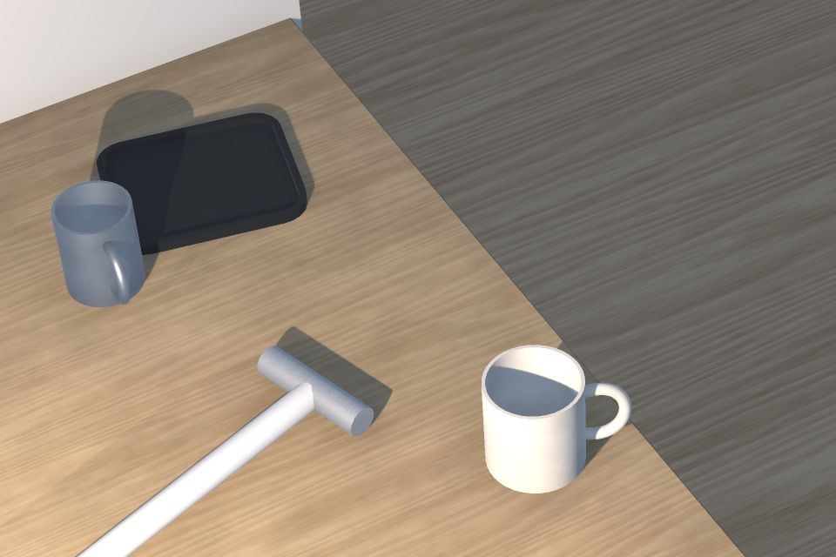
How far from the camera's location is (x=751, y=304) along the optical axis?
3264 mm

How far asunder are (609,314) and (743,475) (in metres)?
0.333

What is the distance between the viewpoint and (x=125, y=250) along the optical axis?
6.867 feet

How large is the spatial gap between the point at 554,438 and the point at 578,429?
1.05 inches

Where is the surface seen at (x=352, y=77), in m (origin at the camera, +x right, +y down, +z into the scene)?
(-0.099, -0.302, 3.664)

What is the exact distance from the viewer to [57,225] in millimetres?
2075

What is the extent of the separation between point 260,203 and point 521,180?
4.270 feet

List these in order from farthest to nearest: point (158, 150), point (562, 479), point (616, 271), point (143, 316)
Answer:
point (616, 271), point (158, 150), point (143, 316), point (562, 479)

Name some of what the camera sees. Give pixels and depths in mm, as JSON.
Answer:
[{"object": "tray", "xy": [206, 180], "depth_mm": 2233}, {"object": "hammer", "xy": [239, 449], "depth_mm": 1959}]

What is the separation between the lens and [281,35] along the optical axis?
7.839 feet

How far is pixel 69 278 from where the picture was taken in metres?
2.115

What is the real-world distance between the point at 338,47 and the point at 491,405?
6.204ft

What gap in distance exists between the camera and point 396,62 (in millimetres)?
3685

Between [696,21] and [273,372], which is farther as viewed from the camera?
[696,21]

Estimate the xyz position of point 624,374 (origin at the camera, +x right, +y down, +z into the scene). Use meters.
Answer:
(0.270, 0.126, 3.182)

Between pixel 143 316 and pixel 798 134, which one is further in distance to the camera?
pixel 798 134

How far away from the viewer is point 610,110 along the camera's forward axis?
11.724 feet

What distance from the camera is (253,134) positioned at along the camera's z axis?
2.277 meters
